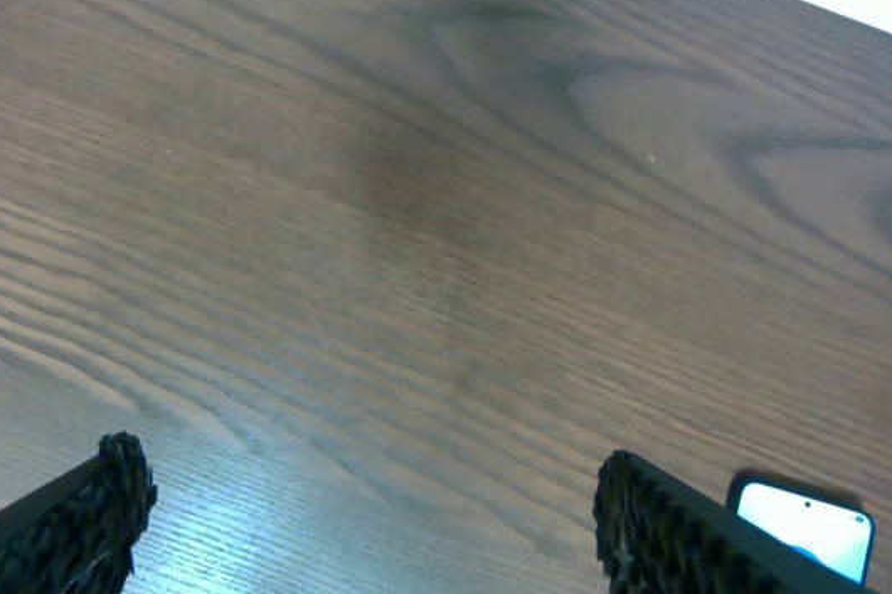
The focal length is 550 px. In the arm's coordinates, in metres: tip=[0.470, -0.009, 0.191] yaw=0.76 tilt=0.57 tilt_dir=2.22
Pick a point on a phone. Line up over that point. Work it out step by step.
Phone: pixel (812, 517)
Going straight down, the gripper lands at: (343, 397)
Error right in the image ≈ 0.248 m
Error up in the image ≈ -0.062 m
Image right, in the arm's axes = (cos(yaw), sin(yaw)) = (cos(0.76), sin(0.76)) = (0.725, 0.689)
Image up, in the arm's axes = (-sin(yaw), cos(yaw)) = (-0.689, 0.725)
Move = error right × image right + error up × image up = 0.248 × (0.725, 0.689) + (-0.062) × (-0.689, 0.725) = (0.223, 0.126) m
Target = tip + move = (0.470, -0.009) + (0.223, 0.126) = (0.693, 0.117) m
Length of the move = √(0.223² + 0.126²) = 0.256 m
Lined up before the move (within 0.02 m)? 0.256 ≥ 0.02, so no
